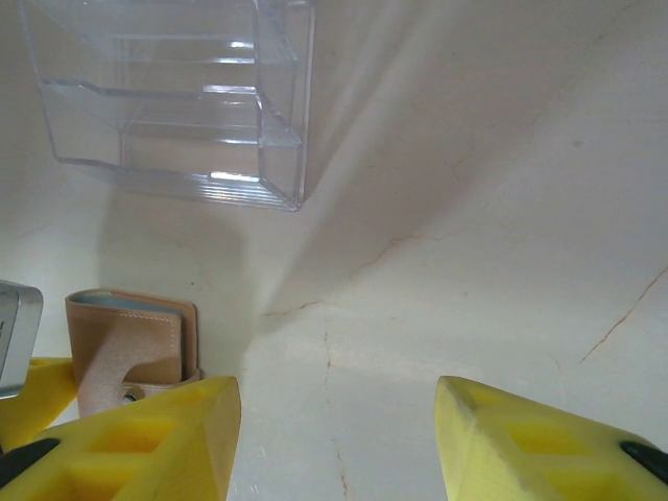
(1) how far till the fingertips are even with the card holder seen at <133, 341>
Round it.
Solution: approximately 11 centimetres
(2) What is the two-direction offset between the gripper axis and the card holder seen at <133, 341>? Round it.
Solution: left: 11 centimetres, down: 7 centimetres
